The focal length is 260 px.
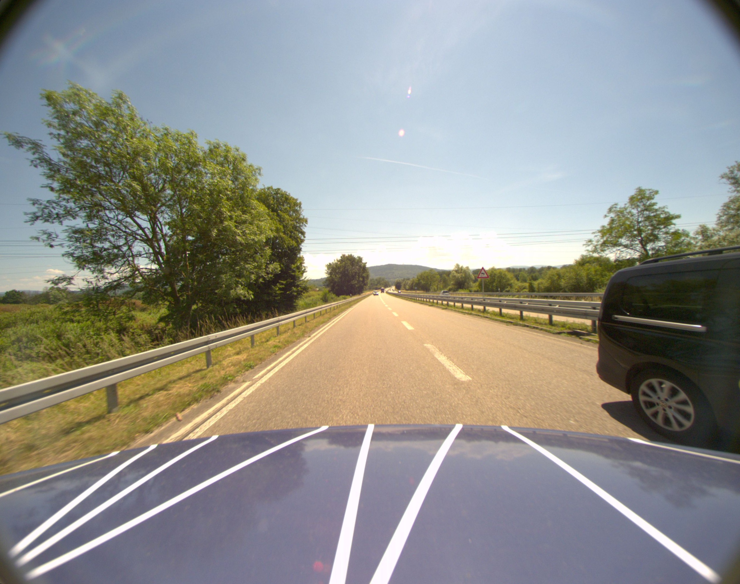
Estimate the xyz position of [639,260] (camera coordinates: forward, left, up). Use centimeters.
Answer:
(2871, -2960, 377)

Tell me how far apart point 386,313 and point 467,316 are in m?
6.19

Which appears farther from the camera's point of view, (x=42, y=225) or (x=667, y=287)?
(x=42, y=225)

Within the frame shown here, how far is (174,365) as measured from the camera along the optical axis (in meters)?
4.38

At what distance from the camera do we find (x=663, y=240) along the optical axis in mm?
29023

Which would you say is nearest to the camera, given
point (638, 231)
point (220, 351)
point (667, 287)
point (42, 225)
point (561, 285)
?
point (667, 287)

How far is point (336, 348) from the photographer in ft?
25.6

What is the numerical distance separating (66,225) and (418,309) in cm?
1982

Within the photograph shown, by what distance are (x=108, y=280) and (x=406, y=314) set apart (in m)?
14.9

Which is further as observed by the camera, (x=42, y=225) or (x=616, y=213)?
(x=616, y=213)

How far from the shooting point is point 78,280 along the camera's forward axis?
9085 mm

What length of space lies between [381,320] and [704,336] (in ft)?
41.3

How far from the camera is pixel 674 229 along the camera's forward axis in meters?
28.5

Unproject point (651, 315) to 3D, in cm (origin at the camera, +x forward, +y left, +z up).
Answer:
(275, -296, -22)

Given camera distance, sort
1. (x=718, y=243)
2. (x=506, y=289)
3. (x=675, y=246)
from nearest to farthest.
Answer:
1. (x=718, y=243)
2. (x=675, y=246)
3. (x=506, y=289)

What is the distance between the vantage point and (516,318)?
201 inches

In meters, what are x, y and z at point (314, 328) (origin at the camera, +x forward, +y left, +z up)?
(11.75, 2.57, -1.54)

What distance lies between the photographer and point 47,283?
8.53 m

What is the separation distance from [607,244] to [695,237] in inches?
227

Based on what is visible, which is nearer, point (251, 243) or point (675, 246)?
point (251, 243)

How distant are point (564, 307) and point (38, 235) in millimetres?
14474

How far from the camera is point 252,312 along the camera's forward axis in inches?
675

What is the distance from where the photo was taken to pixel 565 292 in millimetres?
3993
